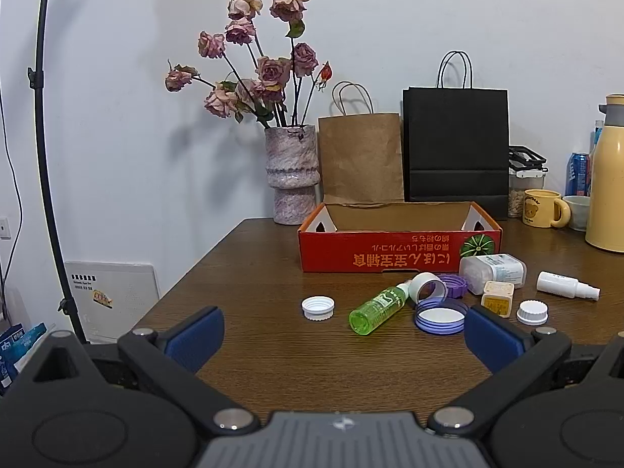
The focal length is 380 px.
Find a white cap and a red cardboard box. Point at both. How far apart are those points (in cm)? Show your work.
White cap: pixel (317, 308), depth: about 46.0 cm
Red cardboard box: pixel (393, 235), depth: about 58.3 cm
Gap across the image: about 13.8 cm
Depth gap = 58.3 - 46.0 = 12.3 cm
Distance = sqrt(gap across the image^2 + depth gap^2) = sqrt(13.8^2 + 12.3^2) = 18.5 cm
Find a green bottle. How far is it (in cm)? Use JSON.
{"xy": [379, 308], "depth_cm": 43.0}
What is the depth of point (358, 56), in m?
0.93
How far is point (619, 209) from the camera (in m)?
0.59
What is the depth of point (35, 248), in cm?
110.1
